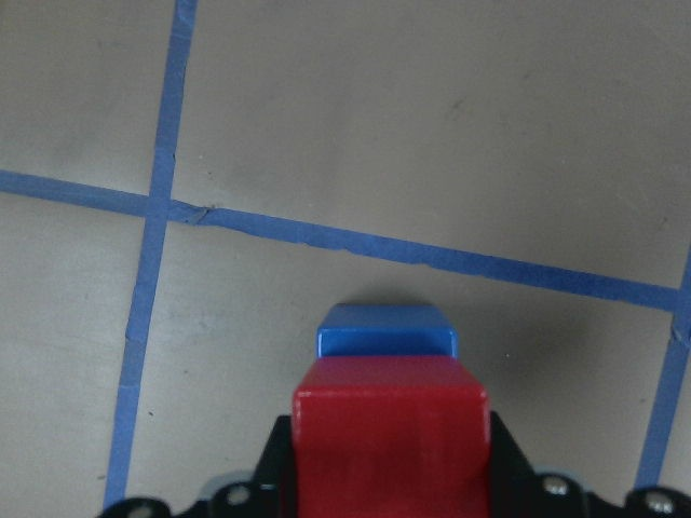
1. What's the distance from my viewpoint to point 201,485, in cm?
Approximately 23.5 cm.
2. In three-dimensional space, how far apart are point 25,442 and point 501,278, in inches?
I'd say 9.3 in.
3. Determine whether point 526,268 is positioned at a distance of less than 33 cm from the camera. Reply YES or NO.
YES
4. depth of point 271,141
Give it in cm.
Its depth is about 22.2 cm.
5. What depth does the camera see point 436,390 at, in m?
Maybe 0.131 m.
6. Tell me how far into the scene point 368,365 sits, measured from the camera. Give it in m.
Approximately 0.156 m.
